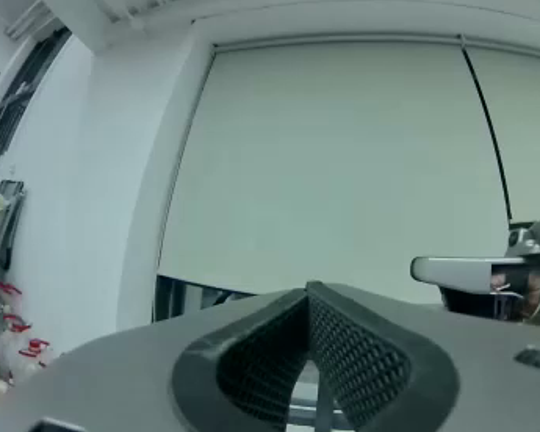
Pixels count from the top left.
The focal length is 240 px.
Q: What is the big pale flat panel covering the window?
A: It is a roller blind pulled most of the way down.
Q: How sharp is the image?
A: Rather soft, with slight blur.
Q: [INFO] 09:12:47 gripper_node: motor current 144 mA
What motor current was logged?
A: The logged motor current was 144 mA.
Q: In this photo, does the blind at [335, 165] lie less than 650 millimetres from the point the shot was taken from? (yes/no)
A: No.
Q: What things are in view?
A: Gripper fingers, blinds, white walls, a grey surface, clear containers with red tops.
